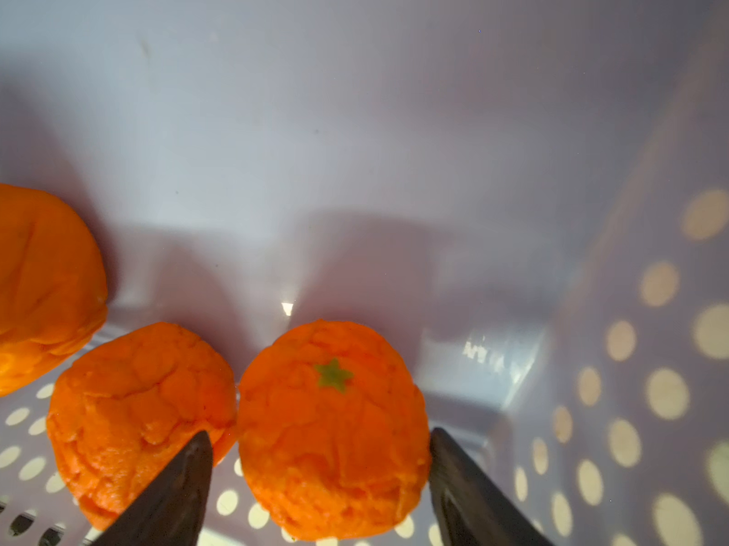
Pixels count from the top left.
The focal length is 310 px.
Need the vertical delta between the gripper's pointing axis and the orange located at x=333, y=423 in gripper coordinates. Use metres. Leave out the unit. Use signs: + is down.
Answer:
-0.022
How far should you strafe to line up with the orange located at x=333, y=423? Use metres. Leave out the unit. Use signs: + is left.
Answer:
-0.002
Say the depth of the orange located at x=333, y=423. Use metres. Leave out the unit.
Answer:
0.076
